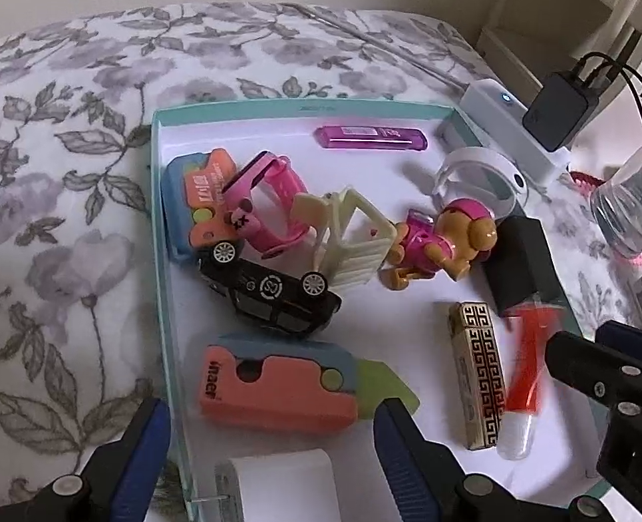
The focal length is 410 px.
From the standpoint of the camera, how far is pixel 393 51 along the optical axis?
1.308 ft

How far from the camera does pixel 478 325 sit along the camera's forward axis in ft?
0.69

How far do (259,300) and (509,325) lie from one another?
0.16 m

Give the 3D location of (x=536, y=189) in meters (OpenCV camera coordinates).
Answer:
(0.193, -0.067, 0.326)

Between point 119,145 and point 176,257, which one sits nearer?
point 176,257

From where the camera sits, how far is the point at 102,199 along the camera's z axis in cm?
23.0

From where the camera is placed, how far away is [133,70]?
0.992 ft

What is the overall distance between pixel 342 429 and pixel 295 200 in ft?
0.38

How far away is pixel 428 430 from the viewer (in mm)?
192

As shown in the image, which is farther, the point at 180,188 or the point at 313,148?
the point at 313,148

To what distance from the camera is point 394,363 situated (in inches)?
8.18

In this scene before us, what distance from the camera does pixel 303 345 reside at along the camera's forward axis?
0.605 ft

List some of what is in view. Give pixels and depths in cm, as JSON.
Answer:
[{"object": "teal-rimmed white tray", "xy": [174, 376], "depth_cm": 16.8}, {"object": "red tube", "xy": [527, 369], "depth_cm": 18.0}, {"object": "gold patterned bar", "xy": [477, 376], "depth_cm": 19.5}, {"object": "white charger", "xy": [281, 503], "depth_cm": 13.1}, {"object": "black car", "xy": [271, 289], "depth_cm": 18.2}, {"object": "orange-and-blue toy", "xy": [277, 389], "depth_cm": 16.8}]

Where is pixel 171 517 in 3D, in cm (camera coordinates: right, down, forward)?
(-6.4, 11.4, 14.7)

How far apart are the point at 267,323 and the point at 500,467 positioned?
0.15 meters

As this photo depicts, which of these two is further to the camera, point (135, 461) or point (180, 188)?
point (180, 188)

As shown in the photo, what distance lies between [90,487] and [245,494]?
7.7 cm

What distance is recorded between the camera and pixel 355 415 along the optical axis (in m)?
0.17
